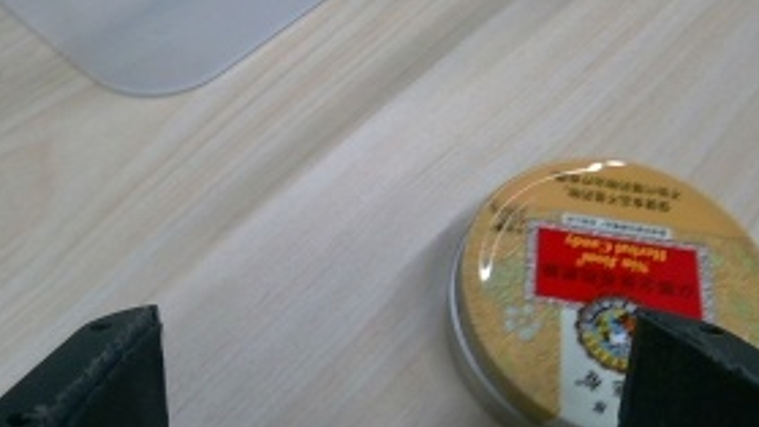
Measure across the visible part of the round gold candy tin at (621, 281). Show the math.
Physical span ≈ 7.2 cm
Endpoints: (478, 387), (719, 210)
Span in pixels = √((719 - 478)² + (387 - 210)²) = 299 px
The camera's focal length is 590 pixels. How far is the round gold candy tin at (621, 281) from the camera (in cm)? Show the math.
Depth = focal length × physical span / span in pixels = 590 × 7.2 / 299 = 14.2 cm
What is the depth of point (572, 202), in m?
0.139
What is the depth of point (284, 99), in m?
0.183
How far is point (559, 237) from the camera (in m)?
0.135
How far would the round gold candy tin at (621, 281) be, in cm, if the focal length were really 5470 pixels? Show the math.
Depth = focal length × physical span / span in pixels = 5470 × 7.2 / 299 = 131.7 cm
